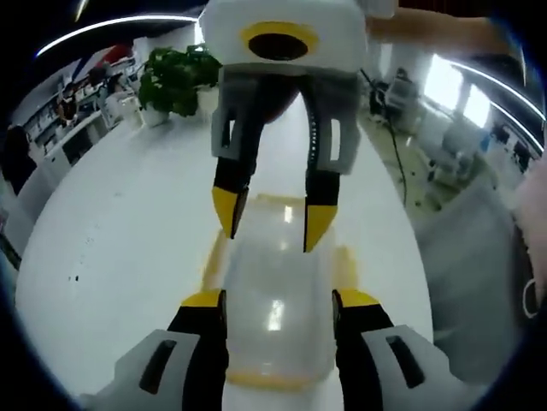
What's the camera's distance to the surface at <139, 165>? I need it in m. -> approx. 0.352 meters
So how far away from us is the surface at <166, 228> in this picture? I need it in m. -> approx. 0.242 meters
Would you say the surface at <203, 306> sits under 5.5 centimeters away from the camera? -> no
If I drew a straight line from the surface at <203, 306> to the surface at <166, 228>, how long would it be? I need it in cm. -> approx. 21.1 centimeters
